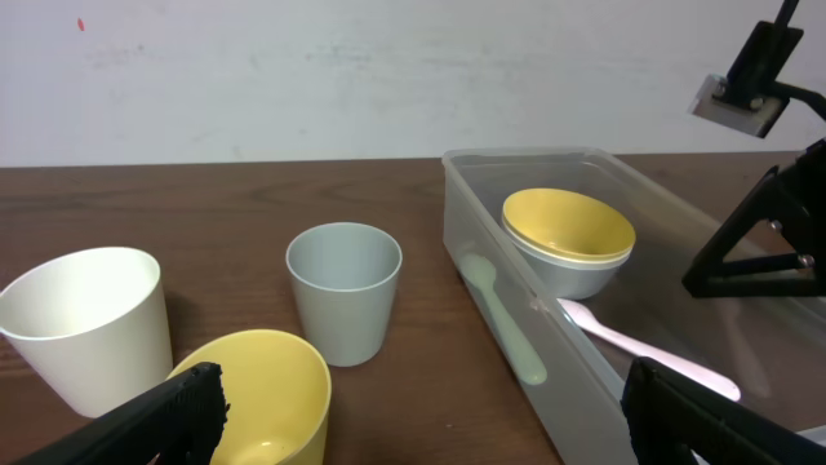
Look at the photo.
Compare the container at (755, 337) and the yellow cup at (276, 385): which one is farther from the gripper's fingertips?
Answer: the container
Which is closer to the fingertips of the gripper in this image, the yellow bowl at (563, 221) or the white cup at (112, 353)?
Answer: the white cup
